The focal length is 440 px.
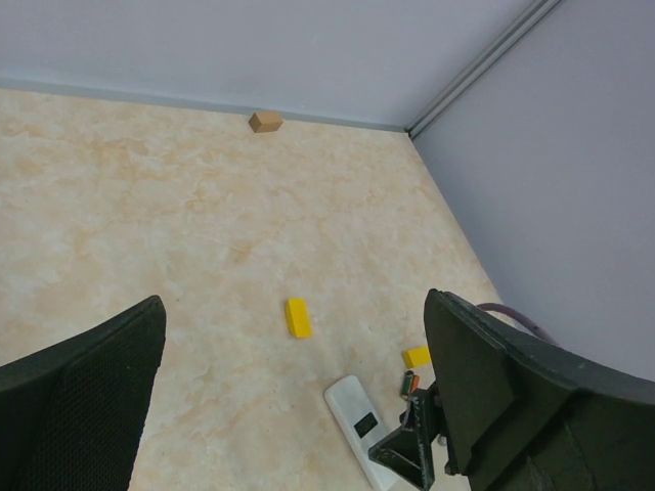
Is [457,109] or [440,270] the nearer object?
[440,270]

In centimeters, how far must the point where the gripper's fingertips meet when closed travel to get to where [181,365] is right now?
36.9

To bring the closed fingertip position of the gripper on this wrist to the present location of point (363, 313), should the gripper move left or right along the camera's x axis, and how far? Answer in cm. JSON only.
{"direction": "right", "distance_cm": 6.2}

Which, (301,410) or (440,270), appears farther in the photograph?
(440,270)

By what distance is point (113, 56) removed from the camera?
570 mm

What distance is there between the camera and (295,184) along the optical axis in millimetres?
721

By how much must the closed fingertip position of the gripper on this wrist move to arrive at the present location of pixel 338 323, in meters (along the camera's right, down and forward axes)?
(0.023, 0.091, 0.476)

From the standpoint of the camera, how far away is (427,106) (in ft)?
3.377

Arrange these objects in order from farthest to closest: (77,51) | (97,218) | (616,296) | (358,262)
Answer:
(616,296), (358,262), (77,51), (97,218)

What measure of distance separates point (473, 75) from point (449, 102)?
0.246 feet

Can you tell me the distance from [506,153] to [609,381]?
0.933 meters

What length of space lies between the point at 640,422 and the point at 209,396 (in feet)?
1.515

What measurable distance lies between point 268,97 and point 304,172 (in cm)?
15.1

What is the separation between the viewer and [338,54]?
75.3 cm

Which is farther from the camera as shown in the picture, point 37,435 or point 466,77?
point 466,77

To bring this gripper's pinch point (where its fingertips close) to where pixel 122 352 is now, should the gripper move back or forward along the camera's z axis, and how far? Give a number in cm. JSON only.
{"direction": "back", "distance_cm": 4.6}

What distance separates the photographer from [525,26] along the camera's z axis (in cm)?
86.5

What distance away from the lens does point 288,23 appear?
2.125ft

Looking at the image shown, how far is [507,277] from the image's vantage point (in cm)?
95.4

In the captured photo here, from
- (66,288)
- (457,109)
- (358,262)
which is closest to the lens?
(66,288)

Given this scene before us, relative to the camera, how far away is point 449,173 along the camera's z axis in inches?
40.62

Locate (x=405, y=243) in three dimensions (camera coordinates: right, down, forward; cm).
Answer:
(14.0, -0.3, 81.3)

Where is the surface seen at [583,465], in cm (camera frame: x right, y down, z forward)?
(4.1, 3.6, 7.3)

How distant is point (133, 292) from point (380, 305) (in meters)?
0.369

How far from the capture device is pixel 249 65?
2.258 ft

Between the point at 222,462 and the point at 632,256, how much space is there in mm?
752

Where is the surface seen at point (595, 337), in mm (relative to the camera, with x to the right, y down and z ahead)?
(495, 170, 845)
